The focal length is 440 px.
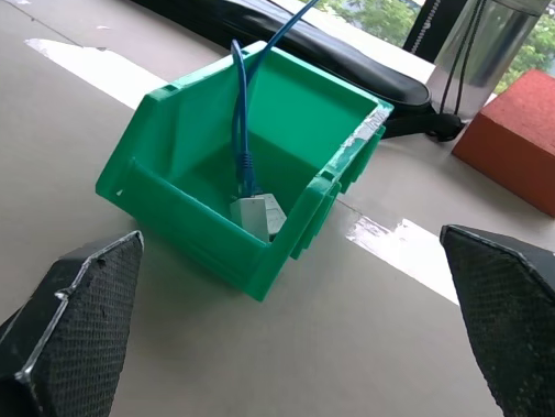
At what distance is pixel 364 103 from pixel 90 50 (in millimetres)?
297

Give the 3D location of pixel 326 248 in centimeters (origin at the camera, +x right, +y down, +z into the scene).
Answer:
(3.5, 2.9, 31.7)

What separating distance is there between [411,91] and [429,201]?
0.182 metres

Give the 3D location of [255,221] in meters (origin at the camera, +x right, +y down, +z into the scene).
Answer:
(-0.014, 0.008, 0.265)

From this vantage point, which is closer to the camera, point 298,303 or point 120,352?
point 120,352

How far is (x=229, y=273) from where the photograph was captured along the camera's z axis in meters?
0.237

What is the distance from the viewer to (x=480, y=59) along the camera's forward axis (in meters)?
0.506

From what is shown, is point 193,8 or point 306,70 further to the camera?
point 193,8

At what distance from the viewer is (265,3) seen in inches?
22.97

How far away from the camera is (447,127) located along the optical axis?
0.495 meters

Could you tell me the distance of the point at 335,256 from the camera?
314 mm

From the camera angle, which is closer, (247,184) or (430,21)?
(247,184)

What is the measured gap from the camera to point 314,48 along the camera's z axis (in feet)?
1.763

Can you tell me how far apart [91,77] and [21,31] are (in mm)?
111

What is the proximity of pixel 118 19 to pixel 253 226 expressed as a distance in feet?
1.282

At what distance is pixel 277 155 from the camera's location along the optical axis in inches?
14.52

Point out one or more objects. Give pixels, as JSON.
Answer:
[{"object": "blue cable", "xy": [239, 118]}]

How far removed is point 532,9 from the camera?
1.537ft
